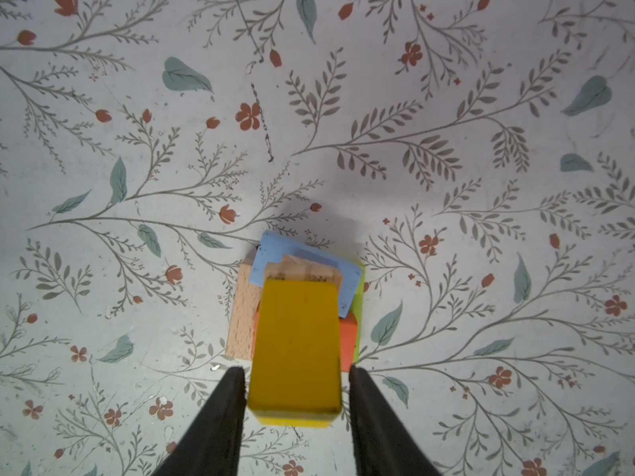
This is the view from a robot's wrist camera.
Depth reading at the pale grained natural-wood bar located at (x=244, y=321)? (Unit: centimetres) In camera coordinates, the pale grained natural-wood bar located at (x=244, y=321) has a depth of 16.8 cm.
How far off is the spot at pixel (x=505, y=450) from whoever took this picture? (Unit: centimetres) Seen from the camera, the spot at pixel (x=505, y=450) lies at a depth of 21.2 cm.
From this vantage point, how far off is the sky-blue wooden slab located at (x=349, y=280)? (Unit: centimetres) The depth of the sky-blue wooden slab located at (x=349, y=280) is 15.4 cm.
The table covering located at (x=83, y=165) — depth? (Unit: centimetres) Relative to the camera, the table covering located at (x=83, y=165) sits at a depth of 16.1 cm.
The painted wooden top block located at (x=296, y=329) and the orange-red wooden block located at (x=347, y=342): which of them is farther from the lens? In terms of distance to the camera, between the painted wooden top block located at (x=296, y=329) and the orange-red wooden block located at (x=347, y=342) the larger belongs to the orange-red wooden block.
